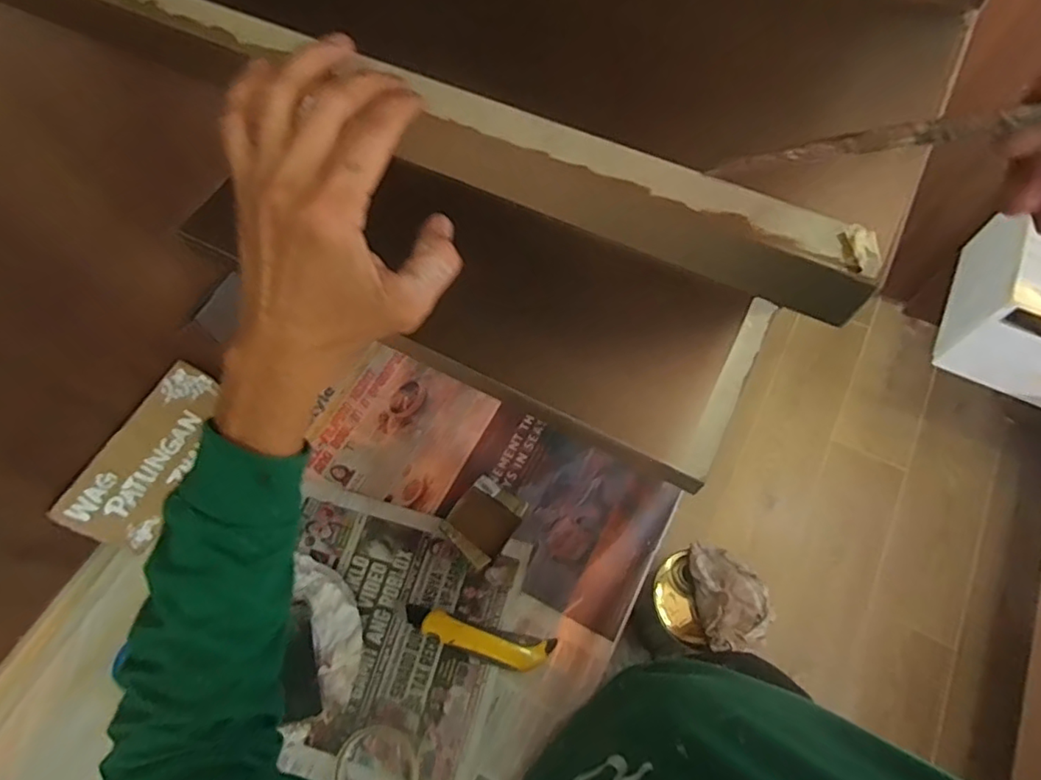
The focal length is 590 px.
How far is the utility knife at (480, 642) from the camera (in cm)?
65.9
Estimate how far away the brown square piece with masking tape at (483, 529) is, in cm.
72.0
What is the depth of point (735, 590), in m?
0.92
